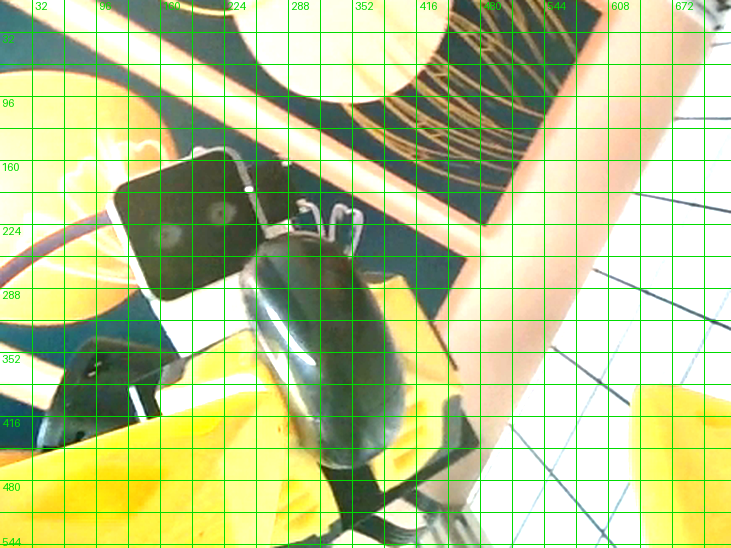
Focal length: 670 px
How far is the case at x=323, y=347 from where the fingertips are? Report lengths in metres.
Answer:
0.033 m.
